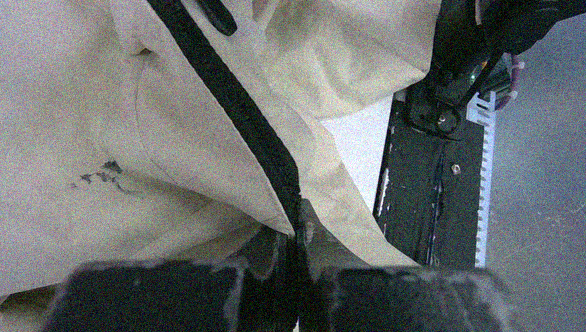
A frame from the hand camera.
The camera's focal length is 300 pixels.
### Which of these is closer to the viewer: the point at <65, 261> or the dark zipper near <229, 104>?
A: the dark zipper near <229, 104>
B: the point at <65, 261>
A: the dark zipper near <229, 104>

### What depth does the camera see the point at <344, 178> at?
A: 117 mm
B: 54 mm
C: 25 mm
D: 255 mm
D: 255 mm

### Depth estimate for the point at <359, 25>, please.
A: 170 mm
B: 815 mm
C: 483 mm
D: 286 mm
D: 286 mm

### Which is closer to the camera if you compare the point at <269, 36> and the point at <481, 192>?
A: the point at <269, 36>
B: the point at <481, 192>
A: the point at <269, 36>

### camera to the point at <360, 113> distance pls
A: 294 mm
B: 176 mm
A: 294 mm

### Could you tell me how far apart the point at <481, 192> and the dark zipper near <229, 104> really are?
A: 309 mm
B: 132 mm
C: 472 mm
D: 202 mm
A: 309 mm

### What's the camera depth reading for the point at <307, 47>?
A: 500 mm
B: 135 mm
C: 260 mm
C: 260 mm

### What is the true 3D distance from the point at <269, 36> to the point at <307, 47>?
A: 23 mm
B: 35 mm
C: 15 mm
B: 35 mm

